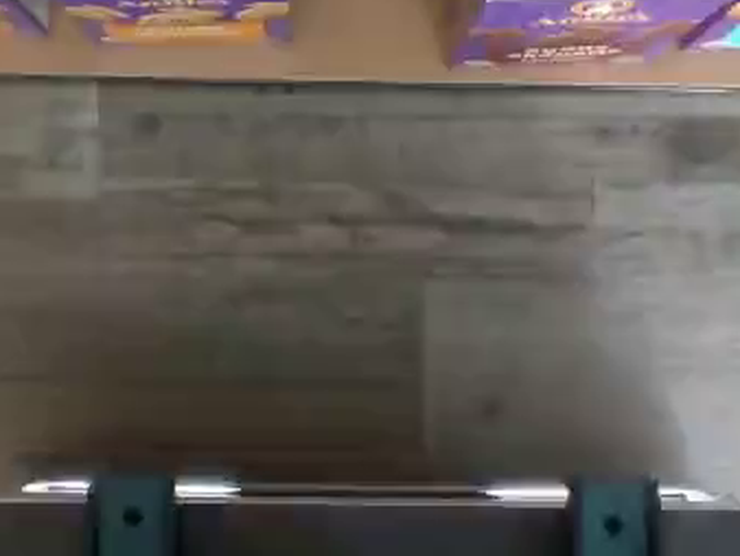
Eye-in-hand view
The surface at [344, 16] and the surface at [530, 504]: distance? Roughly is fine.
0.39 meters
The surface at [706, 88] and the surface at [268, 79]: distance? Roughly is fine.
0.30 meters
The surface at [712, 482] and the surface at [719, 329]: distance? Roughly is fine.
0.11 meters
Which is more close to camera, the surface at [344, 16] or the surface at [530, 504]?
The surface at [530, 504], I think.
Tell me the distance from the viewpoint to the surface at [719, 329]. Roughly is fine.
I'd say 0.99 meters.
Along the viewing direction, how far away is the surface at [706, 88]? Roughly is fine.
Somewhere near 0.94 meters.
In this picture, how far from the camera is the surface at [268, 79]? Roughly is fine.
It's 0.92 meters away.
